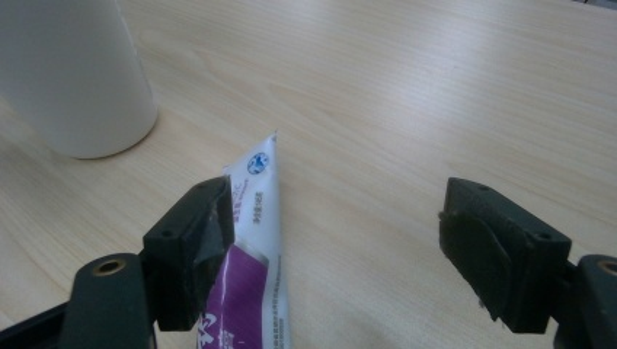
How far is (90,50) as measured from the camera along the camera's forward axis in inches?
6.07

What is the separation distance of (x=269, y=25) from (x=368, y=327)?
11.40 inches

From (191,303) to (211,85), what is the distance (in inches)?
8.37

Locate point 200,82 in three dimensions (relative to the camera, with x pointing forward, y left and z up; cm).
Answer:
(25.4, 8.7, 7.4)

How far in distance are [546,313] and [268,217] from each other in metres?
0.10

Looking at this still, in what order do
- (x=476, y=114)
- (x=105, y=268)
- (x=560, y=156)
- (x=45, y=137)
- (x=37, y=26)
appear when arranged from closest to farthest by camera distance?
1. (x=105, y=268)
2. (x=37, y=26)
3. (x=45, y=137)
4. (x=560, y=156)
5. (x=476, y=114)

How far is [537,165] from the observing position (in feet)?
0.68

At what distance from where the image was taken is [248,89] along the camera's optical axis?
0.816 ft

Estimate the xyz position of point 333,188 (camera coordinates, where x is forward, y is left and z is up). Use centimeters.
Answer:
(19.0, -1.6, -0.8)

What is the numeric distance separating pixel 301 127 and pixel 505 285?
171 millimetres

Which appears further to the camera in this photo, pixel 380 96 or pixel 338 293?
pixel 380 96

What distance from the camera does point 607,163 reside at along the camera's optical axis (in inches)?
8.26

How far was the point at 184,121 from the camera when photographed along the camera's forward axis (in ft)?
0.73

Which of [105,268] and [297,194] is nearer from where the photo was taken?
[105,268]

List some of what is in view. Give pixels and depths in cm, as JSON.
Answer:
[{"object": "cup", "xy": [73, 71], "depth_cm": 15.5}, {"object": "tube", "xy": [253, 240], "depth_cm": 13.8}]

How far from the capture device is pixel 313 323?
5.57 inches

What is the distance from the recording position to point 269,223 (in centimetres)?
14.4

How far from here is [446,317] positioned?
145 mm
